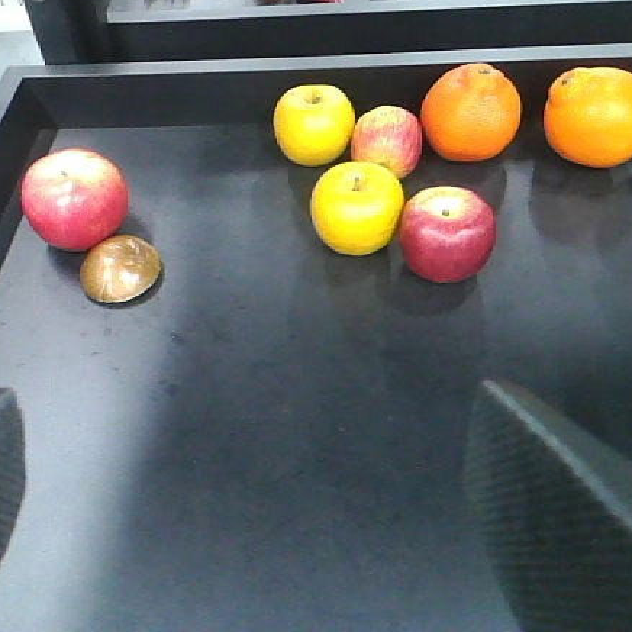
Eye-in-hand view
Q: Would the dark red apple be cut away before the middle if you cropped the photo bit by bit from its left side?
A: yes
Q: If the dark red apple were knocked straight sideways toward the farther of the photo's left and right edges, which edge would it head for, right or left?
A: right
